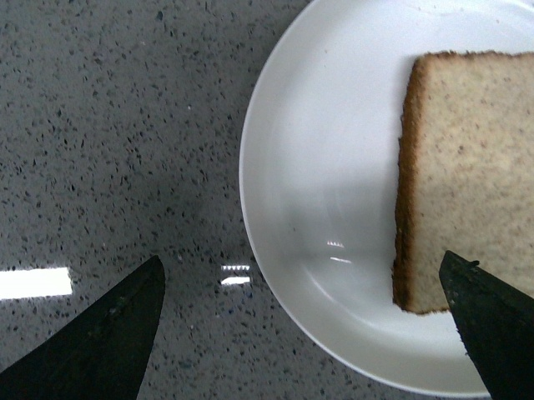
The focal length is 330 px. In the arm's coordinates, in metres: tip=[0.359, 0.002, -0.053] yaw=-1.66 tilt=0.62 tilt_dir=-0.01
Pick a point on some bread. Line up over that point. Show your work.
Bread: at (465, 193)
Going straight down, the gripper lands at: (294, 256)
Error right in the image: about 0.067 m
Error up in the image: about 0.027 m
Image right, in the arm's axes = (cos(yaw), sin(yaw)) = (cos(-1.66), sin(-1.66)) = (-0.089, -0.996)
Image up, in the arm's axes = (-sin(yaw), cos(yaw)) = (0.996, -0.089)
Move = error right * image right + error up * image up = 0.067 * (-0.089, -0.996) + 0.027 * (0.996, -0.089) = (0.021, -0.069) m
Goal = tip + move = (0.359, 0.002) + (0.021, -0.069) = (0.380, -0.067) m
Length of the move = sqrt(0.021^2 + (-0.069)^2) = 0.072 m
Already lined up (within 0.02 m)? 0.072 >= 0.02, so no
